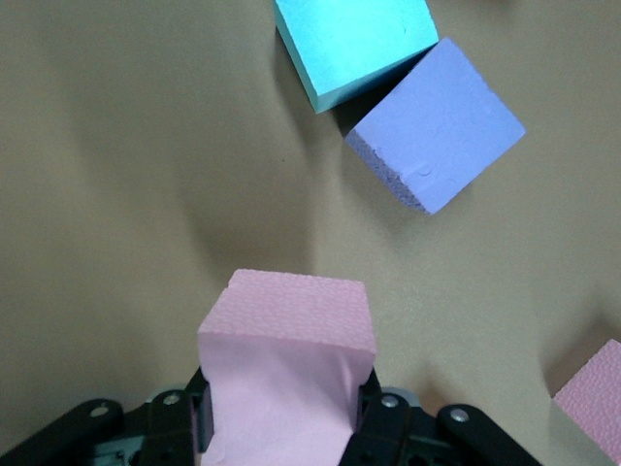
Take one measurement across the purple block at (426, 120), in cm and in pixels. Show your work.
Physical size ≈ 5.7 cm
Edges: (396, 87), (476, 176)
Apparent size = √((476 − 396)² + (176 − 87)²) = 120 px
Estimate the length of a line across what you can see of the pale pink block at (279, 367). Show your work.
Physical size ≈ 5.7 cm
Edges: (201, 367), (372, 367)
Apparent size = 372 − 201 = 171 px
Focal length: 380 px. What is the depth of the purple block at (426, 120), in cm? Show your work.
Distance = focal length × physical size ÷ apparent size = 380 × 5.7 ÷ 120 = 18.1 cm
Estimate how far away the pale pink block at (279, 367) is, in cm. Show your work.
Distance = focal length × physical size ÷ apparent size = 380 × 5.7 ÷ 171 = 12.7 cm
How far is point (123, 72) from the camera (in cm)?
22.9
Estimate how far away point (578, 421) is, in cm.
24.2
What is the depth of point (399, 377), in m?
0.266
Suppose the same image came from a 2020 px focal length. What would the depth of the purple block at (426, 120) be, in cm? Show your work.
Distance = focal length × physical size ÷ apparent size = 2020 × 5.7 ÷ 120 = 96.0 cm
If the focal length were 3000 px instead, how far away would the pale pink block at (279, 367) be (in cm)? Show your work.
Distance = focal length × physical size ÷ apparent size = 3000 × 5.7 ÷ 171 = 100.0 cm
